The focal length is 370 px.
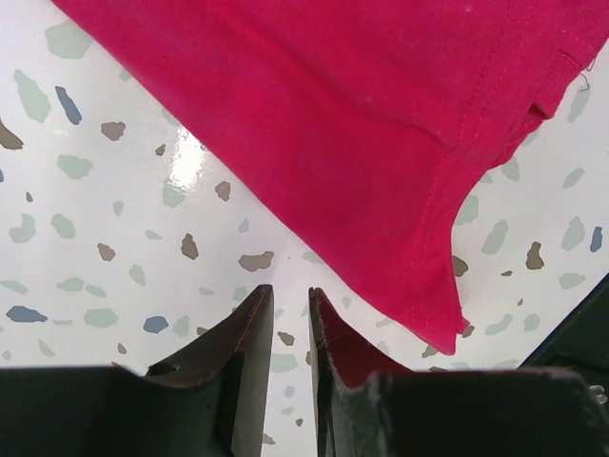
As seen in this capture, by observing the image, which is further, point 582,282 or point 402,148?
point 582,282

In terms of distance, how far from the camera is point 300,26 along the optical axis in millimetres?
138

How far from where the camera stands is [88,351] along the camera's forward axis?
0.228 metres

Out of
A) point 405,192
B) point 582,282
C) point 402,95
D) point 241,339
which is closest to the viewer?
point 241,339

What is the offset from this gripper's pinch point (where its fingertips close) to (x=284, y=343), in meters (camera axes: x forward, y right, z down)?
(0.082, -0.008, 0.045)

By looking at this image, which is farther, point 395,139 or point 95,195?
point 95,195

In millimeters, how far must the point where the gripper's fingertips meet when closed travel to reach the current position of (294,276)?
59

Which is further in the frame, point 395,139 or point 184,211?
point 184,211

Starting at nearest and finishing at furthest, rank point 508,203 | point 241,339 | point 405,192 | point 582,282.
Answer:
1. point 241,339
2. point 405,192
3. point 508,203
4. point 582,282

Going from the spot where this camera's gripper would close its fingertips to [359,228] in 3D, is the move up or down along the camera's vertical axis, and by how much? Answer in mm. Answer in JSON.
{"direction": "up", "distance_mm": 26}

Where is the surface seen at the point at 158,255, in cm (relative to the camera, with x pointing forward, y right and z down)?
(19.8, -8.1, 1.3)

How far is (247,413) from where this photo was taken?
3.08 inches

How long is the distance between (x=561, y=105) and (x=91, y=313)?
269mm

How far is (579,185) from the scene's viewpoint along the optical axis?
0.188m

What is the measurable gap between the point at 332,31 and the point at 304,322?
155mm

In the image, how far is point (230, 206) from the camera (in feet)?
0.610

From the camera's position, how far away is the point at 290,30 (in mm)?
139

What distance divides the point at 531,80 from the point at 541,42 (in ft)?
0.043

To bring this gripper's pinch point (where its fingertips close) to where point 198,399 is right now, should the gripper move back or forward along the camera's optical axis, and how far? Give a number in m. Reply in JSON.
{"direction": "back", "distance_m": 0.104}

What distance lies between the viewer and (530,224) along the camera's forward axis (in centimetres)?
19.7

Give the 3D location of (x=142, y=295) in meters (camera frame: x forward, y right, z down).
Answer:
(0.209, -0.096, 0.036)

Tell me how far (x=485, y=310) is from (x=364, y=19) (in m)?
0.177

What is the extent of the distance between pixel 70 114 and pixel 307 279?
139 mm

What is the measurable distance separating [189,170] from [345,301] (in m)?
0.112

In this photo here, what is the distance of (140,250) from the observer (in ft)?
0.643

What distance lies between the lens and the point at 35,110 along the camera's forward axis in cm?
16.1

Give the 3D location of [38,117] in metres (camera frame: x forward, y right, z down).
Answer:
(0.162, -0.121, -0.050)
